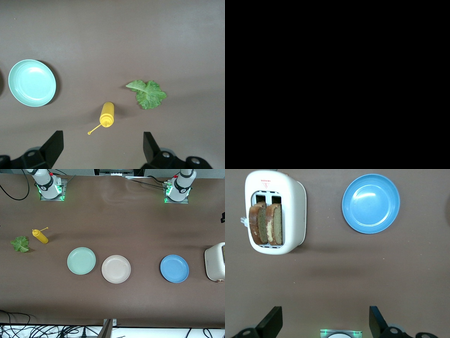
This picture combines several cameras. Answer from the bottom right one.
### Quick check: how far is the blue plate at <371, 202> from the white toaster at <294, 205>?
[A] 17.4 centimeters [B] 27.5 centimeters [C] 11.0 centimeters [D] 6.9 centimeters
[B]

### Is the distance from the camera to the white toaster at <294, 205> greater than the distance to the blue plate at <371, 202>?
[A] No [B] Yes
[A]

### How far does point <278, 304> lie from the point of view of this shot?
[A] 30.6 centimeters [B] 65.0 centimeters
[B]

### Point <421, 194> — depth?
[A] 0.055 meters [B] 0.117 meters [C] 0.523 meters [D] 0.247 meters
[C]

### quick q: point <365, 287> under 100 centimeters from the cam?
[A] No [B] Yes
[B]

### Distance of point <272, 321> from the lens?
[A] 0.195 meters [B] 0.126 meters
[B]

